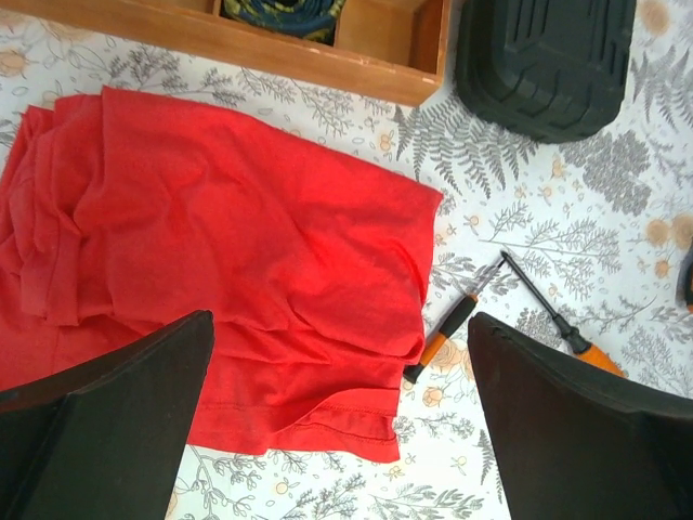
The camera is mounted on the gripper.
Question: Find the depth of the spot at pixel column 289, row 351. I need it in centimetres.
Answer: 31.3 centimetres

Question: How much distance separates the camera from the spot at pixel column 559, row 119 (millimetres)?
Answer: 350 millimetres

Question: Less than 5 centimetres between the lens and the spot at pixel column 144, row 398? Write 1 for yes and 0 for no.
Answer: 0

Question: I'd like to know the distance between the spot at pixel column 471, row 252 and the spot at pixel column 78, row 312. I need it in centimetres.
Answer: 30.8 centimetres

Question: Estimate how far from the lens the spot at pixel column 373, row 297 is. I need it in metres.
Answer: 0.313 metres

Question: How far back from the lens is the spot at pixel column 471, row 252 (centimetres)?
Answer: 38.2 centimetres

